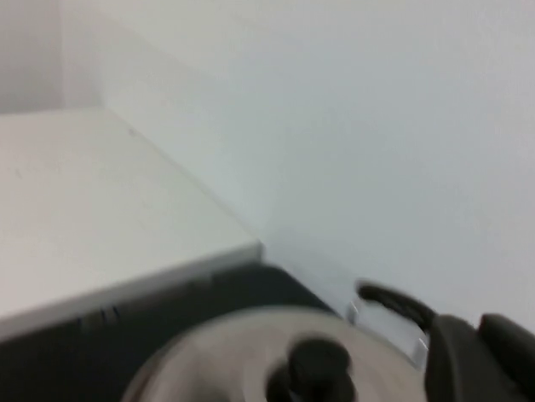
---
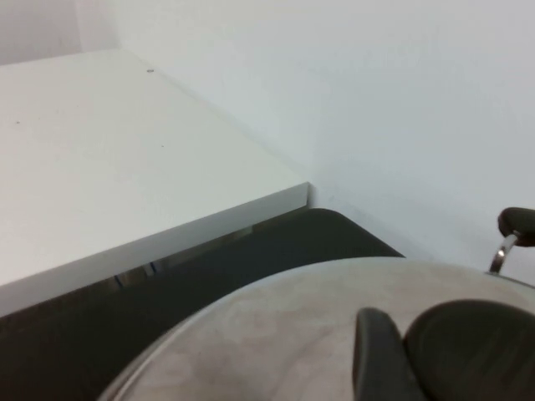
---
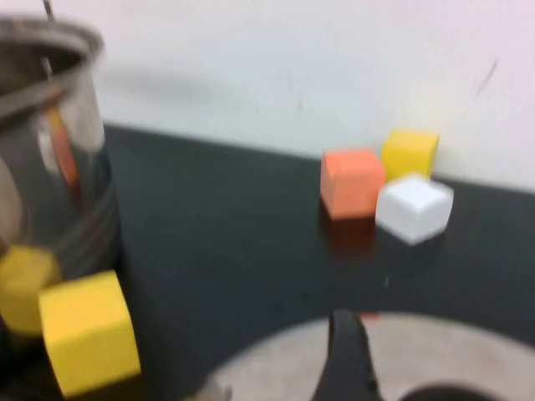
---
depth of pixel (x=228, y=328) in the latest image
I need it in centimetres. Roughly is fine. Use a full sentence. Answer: In camera coordinates, pixel (x=228, y=328) in the latest image has a depth of 27cm.
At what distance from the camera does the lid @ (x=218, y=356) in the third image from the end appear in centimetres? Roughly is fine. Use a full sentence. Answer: The distance between the lens and the lid @ (x=218, y=356) in the third image from the end is 37cm.
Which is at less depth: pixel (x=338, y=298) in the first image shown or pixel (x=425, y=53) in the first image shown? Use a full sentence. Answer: Looking at pixel (x=338, y=298) in the first image shown and pixel (x=425, y=53) in the first image shown, what sits nearer the lens is pixel (x=425, y=53) in the first image shown.
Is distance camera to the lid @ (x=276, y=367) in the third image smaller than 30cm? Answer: Yes.
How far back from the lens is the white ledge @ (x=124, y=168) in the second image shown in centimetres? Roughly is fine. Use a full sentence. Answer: The camera sees the white ledge @ (x=124, y=168) in the second image shown at a depth of 63cm.
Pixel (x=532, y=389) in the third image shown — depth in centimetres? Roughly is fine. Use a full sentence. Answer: The z-distance from the camera to pixel (x=532, y=389) in the third image shown is 22cm.
